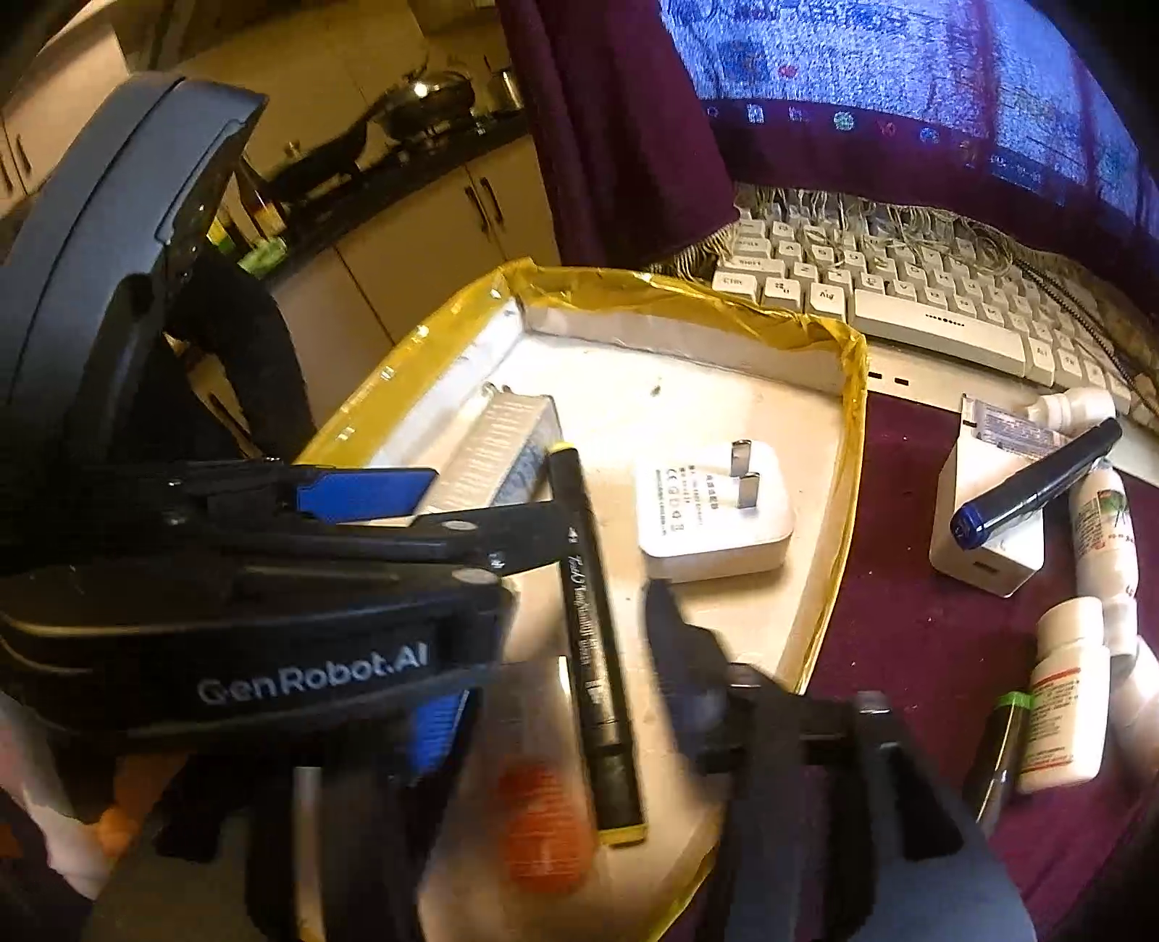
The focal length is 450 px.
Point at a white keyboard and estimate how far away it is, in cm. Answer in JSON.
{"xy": [906, 305], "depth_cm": 16.0}
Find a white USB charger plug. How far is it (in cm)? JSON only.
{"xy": [710, 515], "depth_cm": 13.0}
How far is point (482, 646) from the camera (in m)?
0.07
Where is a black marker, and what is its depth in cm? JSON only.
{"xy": [595, 624], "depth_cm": 13.0}
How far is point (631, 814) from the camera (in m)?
0.09
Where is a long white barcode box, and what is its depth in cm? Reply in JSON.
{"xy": [500, 450], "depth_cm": 16.6}
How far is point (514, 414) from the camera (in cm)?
17.5
